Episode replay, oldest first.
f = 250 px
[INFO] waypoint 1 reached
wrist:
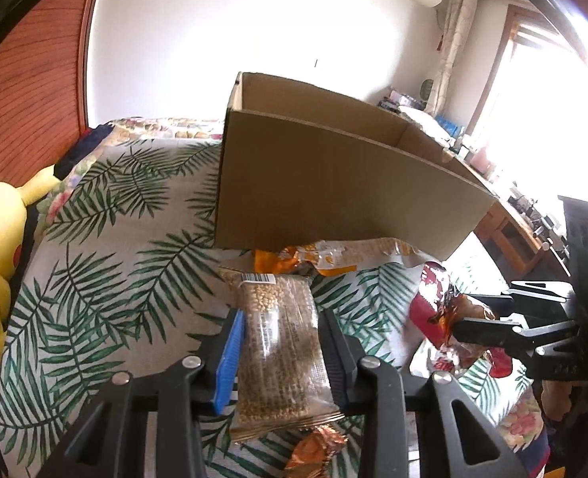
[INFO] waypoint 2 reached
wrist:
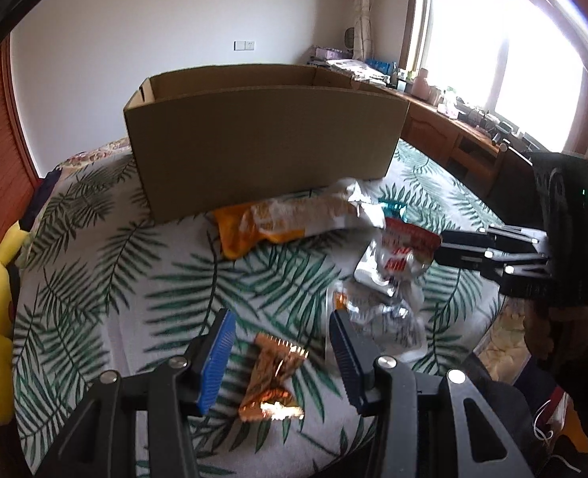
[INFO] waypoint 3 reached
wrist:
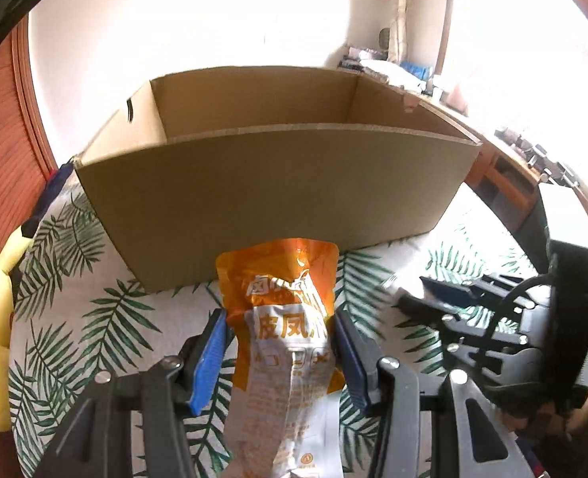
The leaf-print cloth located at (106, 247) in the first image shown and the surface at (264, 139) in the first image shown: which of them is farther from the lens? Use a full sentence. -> Between the leaf-print cloth located at (106, 247) in the first image shown and the surface at (264, 139) in the first image shown, the one lying at greater depth is the leaf-print cloth located at (106, 247) in the first image shown.
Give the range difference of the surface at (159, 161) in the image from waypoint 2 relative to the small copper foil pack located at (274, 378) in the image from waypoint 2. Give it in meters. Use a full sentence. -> The surface at (159, 161) in the image from waypoint 2 is farther from the camera than the small copper foil pack located at (274, 378) in the image from waypoint 2 by 0.051 meters.
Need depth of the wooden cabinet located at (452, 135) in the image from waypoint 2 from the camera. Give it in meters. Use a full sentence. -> Measured from the camera, the wooden cabinet located at (452, 135) in the image from waypoint 2 is 1.034 meters away.
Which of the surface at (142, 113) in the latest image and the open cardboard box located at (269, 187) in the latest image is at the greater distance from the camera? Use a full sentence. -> For the surface at (142, 113) in the latest image versus the open cardboard box located at (269, 187) in the latest image, the deeper object is the surface at (142, 113) in the latest image.
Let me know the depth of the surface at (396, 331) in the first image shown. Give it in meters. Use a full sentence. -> Looking through the camera, the surface at (396, 331) in the first image shown is about 0.197 meters away.
